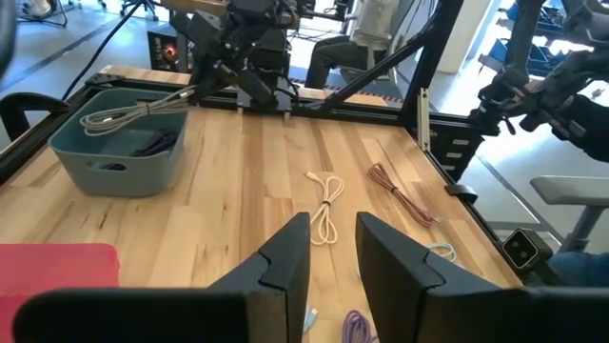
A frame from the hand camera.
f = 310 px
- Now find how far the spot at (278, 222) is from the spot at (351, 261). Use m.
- 0.117 meters
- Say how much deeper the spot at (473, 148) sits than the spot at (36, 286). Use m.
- 0.539 meters
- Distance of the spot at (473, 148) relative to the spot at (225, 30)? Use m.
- 0.718 meters
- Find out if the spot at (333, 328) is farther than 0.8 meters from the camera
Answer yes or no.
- No
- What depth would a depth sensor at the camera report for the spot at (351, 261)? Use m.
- 0.413 meters
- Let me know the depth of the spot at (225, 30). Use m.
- 0.430 meters
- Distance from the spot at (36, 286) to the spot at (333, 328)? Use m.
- 0.305 meters
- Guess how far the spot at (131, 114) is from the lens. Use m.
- 0.438 meters
